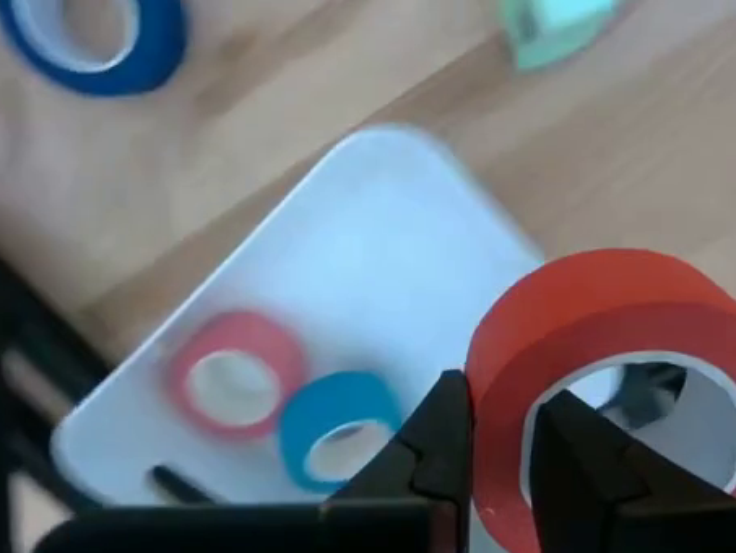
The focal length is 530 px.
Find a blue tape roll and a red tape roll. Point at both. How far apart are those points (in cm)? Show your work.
Blue tape roll: at (340, 417), depth ≈ 25.9 cm
Red tape roll: at (236, 373), depth ≈ 26.2 cm
Difference in the image plane ≈ 5.7 cm
Depth difference = 26.2 − 25.9 = 0.3 cm
Distance = √(difference in the image plane² + depth difference²) = √(5.7² + 0.3²) = 5.7 cm
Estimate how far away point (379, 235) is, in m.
0.26
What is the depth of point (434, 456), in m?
0.07
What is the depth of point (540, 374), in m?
0.09
